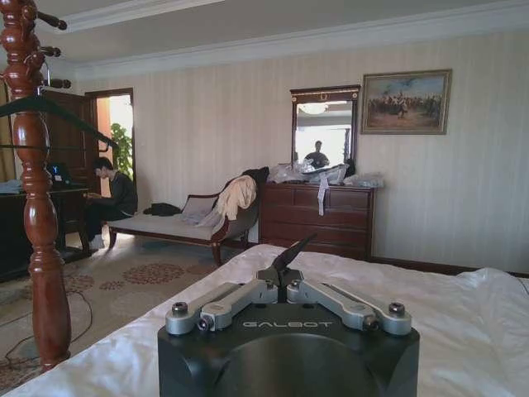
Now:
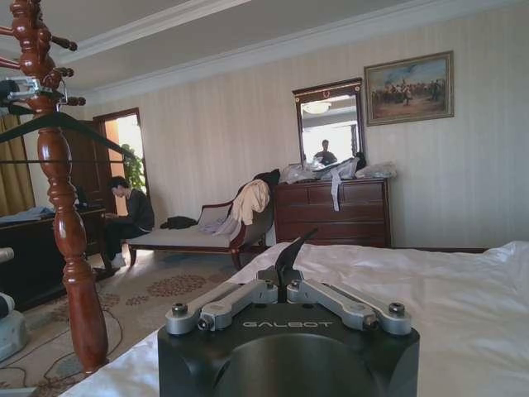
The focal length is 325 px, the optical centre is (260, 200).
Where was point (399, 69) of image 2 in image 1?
[398, 81]
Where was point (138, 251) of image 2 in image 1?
[118, 235]
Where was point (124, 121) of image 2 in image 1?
[117, 100]
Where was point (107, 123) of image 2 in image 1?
[98, 100]
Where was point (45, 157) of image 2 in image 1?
[21, 140]
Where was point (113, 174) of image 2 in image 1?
[100, 153]
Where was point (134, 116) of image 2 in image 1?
[127, 96]
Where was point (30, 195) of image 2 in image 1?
[12, 166]
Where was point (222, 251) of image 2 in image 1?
[203, 243]
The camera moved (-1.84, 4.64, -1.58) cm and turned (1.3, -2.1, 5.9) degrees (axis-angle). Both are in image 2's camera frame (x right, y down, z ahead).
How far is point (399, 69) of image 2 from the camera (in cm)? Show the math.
Match in image 1: (398, 81)
Lens distortion: small
With the camera's turn undone = (398, 81) rotated by (-1.3, 2.1, -5.9) degrees = (398, 73)
Shift in y = 73 - 69 = 4 px, too small to triangulate
Depth by eye ~ 324.3 cm
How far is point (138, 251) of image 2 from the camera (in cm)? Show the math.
Match in image 1: (118, 235)
Lens distortion: small
With the camera's turn undone = (118, 235) rotated by (-1.3, 2.1, -5.9) degrees = (136, 256)
Shift in y = 256 - 251 = 5 px, too small to triangulate
Depth by eye ~ 484.3 cm
